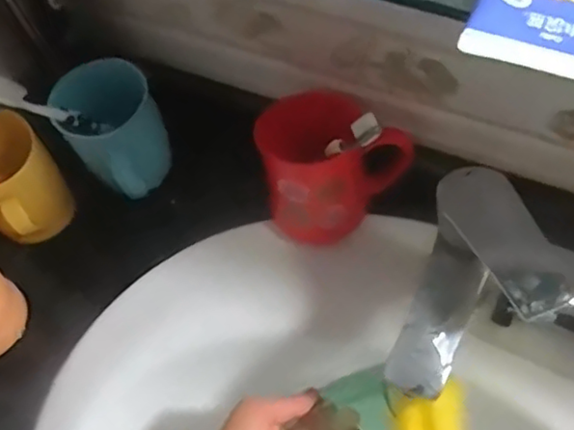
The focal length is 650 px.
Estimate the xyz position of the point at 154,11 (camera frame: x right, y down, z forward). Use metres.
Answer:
(-0.113, -0.175, 0.566)

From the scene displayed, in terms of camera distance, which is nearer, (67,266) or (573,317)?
(573,317)

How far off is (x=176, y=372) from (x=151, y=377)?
2.0 cm

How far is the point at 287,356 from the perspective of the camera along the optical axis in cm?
54.3

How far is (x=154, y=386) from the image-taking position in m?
0.54

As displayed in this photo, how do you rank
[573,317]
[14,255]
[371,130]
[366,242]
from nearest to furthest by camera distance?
1. [371,130]
2. [573,317]
3. [366,242]
4. [14,255]

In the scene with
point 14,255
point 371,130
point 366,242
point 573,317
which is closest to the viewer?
point 371,130

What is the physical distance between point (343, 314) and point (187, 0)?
28.6 centimetres

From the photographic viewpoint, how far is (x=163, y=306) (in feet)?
1.82

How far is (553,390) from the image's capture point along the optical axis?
0.50 m

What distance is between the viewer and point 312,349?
534 mm

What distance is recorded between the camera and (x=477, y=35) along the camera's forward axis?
23.6 cm

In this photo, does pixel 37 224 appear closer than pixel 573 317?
No

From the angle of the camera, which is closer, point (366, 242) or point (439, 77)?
point (439, 77)

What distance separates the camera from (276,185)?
1.719 ft

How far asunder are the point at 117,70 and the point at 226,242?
17.1 centimetres

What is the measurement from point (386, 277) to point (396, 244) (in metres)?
0.03

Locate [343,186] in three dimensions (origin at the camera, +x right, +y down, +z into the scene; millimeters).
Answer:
(46, -23, 520)

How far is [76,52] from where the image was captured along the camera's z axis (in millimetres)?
595

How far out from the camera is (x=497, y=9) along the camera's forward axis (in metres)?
0.24

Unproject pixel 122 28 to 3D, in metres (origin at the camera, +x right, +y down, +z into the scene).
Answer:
(-0.147, -0.167, 0.591)

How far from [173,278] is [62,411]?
0.440 feet

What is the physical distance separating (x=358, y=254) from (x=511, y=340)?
0.467 feet
